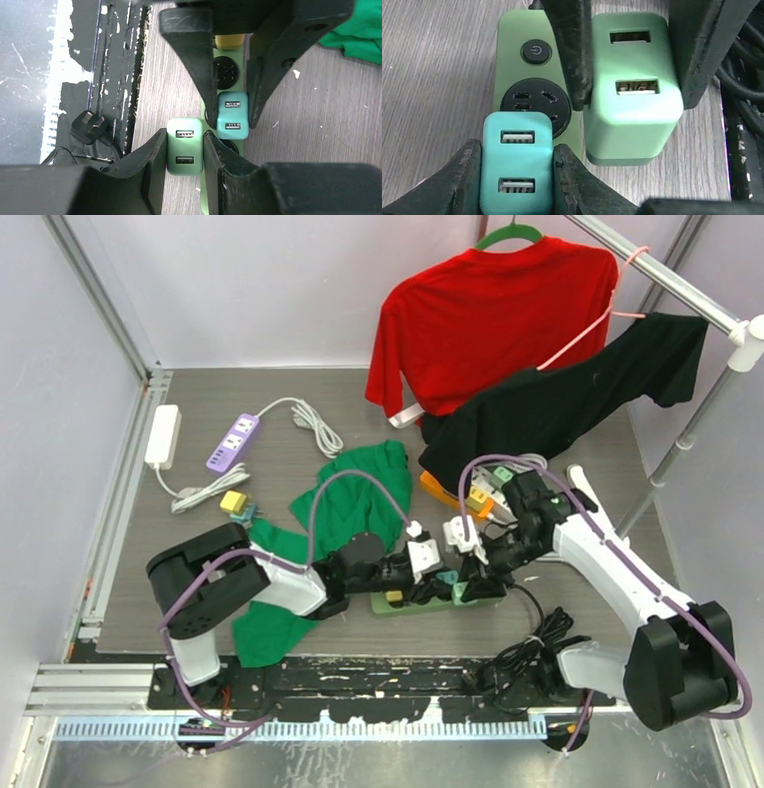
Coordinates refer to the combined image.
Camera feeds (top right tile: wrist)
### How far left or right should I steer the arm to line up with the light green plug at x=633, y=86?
4 cm right

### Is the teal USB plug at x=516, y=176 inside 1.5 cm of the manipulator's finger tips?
no

